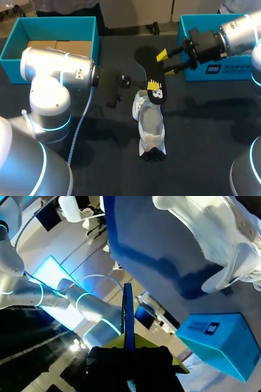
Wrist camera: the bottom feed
Q1. Give me the direct distance from the spot at pixel (201, 322) to the spot at pixel (124, 225).
[a] 904 millimetres [b] 522 millimetres [c] 174 millimetres [d] 302 millimetres
A1. b

Q2. From the camera's point of view, which is nearer: the spot at pixel (135, 222) or the spot at pixel (168, 337)?
[a] the spot at pixel (168, 337) [b] the spot at pixel (135, 222)
A2. b

Q3. Which is the closer of the two, the spot at pixel (181, 347) or the spot at pixel (124, 225)?
[a] the spot at pixel (181, 347) [b] the spot at pixel (124, 225)
A3. b

Q4. From this vantage point, how far off is the spot at pixel (26, 297)?
[a] 391 millimetres [b] 599 millimetres [c] 916 millimetres
A4. a

Q5. Find the depth of the spot at pixel (201, 322).
[a] 113 millimetres [b] 235 millimetres [c] 55 millimetres [d] 489 millimetres
A5. d

Q6. Quick one: depth of the spot at pixel (89, 248)?
[a] 457 millimetres [b] 4377 millimetres [c] 2061 millimetres [d] 971 millimetres
A6. c

